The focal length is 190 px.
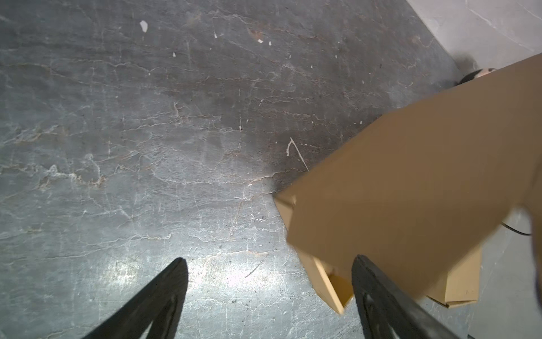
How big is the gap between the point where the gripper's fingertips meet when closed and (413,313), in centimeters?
5.8

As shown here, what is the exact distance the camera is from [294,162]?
0.28 meters

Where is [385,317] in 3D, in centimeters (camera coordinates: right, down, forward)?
(4.1, 5.2, 6.7)

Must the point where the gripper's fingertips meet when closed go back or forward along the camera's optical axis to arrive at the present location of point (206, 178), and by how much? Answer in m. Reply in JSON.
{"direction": "forward", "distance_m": 0.125}

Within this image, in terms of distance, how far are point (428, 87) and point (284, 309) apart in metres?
0.54

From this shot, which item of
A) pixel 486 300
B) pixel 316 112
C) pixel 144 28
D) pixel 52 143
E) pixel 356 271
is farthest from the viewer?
pixel 486 300

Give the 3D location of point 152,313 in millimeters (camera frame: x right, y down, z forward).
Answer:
(-40, 49, 65)

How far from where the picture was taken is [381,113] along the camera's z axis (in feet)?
1.21

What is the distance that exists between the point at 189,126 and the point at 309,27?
8.96 inches

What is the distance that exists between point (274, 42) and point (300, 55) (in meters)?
0.04

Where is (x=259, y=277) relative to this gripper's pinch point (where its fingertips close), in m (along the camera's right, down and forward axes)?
(-0.013, 0.093, 0.155)

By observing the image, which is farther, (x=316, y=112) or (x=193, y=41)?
(x=316, y=112)

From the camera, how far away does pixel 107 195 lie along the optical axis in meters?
0.18

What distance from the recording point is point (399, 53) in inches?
15.71

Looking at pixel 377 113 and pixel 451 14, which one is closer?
pixel 377 113

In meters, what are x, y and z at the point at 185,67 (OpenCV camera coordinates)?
(-0.093, -0.095, 0.208)

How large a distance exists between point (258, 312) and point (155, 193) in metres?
0.19

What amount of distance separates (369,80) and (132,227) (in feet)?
1.35

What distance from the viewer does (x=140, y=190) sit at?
0.622ft

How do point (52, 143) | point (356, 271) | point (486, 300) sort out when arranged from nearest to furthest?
point (356, 271) < point (52, 143) < point (486, 300)

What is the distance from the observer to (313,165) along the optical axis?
0.29 metres

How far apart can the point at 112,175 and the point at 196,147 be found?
3.14 inches

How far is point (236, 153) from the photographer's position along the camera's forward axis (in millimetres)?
235

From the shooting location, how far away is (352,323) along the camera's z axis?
0.33 metres

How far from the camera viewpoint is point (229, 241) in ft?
0.76

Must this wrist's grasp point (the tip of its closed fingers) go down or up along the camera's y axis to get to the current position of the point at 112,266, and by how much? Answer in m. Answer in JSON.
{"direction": "down", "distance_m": 0.043}

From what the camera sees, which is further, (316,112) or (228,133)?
(316,112)
